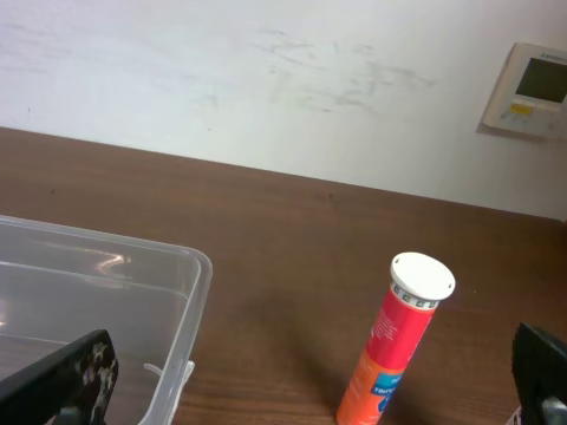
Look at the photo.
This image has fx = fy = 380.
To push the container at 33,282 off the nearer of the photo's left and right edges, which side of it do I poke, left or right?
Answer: Right.
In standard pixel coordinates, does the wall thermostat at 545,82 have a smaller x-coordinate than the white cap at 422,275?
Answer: No.
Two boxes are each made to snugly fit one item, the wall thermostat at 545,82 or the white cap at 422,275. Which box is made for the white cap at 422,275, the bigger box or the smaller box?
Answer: The smaller box.
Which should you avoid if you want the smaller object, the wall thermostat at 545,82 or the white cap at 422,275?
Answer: The wall thermostat.
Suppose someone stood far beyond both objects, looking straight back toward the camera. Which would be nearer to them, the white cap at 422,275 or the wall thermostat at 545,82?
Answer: The wall thermostat.
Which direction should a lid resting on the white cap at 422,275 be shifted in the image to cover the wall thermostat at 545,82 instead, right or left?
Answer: Right.
